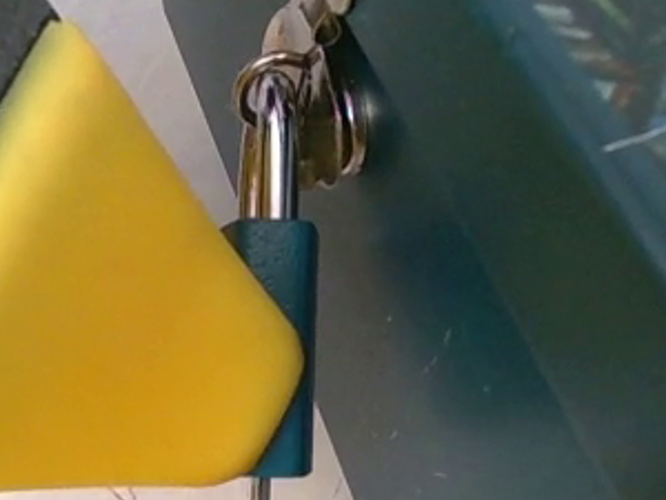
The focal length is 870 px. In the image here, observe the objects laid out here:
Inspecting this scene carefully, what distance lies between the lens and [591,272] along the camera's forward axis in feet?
0.189

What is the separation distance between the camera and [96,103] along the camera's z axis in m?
0.057

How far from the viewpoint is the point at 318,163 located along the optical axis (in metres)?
0.099

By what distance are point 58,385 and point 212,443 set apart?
0.018 m

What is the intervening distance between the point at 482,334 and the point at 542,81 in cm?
2.7

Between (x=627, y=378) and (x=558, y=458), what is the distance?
0.017 meters

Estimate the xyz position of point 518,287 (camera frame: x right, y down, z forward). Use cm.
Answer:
(1.4, 0.3, 6.7)

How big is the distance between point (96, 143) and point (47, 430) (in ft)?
0.069

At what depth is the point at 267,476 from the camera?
0.272ft

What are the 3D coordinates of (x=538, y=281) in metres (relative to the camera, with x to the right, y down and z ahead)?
(0.014, 0.002, 0.064)

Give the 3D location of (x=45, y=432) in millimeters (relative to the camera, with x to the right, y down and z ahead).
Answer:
(-21, 13, 61)

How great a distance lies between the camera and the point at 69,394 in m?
0.061

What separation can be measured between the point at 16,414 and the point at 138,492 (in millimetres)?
102

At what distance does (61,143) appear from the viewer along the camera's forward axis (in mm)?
56

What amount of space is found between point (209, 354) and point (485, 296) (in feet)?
0.081

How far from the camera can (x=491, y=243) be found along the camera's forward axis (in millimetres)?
69

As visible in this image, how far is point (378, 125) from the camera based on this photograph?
9.4cm

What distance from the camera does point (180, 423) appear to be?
0.071 m
